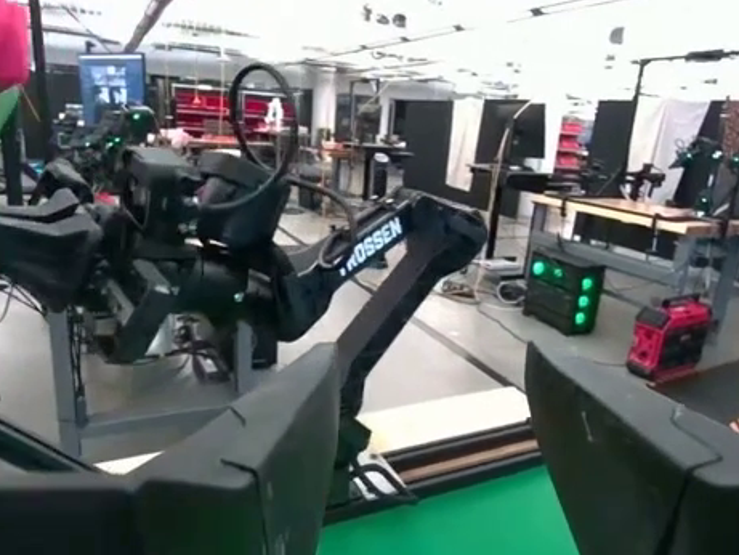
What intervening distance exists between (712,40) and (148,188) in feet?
16.04

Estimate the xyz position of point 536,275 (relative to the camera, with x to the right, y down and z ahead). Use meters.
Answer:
(1.206, -0.019, 3.752)

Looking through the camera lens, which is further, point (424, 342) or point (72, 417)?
point (424, 342)

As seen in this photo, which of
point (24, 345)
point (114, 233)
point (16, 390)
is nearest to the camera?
point (114, 233)

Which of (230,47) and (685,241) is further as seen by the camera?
(230,47)

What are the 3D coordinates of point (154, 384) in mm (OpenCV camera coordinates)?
(-928, 460, 2258)

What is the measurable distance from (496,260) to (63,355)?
361.9 centimetres

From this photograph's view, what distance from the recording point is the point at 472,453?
2.230ft

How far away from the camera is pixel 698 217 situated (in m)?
3.19

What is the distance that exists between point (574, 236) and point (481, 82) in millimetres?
1971

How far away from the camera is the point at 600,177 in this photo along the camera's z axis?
400.8 centimetres

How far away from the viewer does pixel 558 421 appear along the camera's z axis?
9.0 centimetres

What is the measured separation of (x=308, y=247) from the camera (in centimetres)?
47.8

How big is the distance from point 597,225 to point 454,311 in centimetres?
123.2

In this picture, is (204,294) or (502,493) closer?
(204,294)

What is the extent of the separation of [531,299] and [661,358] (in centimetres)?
106.9

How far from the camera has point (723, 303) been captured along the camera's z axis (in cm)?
334.2

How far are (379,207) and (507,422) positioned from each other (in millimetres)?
406

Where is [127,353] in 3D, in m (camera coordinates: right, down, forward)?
(-0.137, 0.043, 0.296)

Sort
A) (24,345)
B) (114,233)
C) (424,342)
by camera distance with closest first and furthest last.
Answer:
1. (114,233)
2. (24,345)
3. (424,342)

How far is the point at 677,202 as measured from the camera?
3.61 m

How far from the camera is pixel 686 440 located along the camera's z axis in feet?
0.22

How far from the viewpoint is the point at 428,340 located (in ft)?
10.72
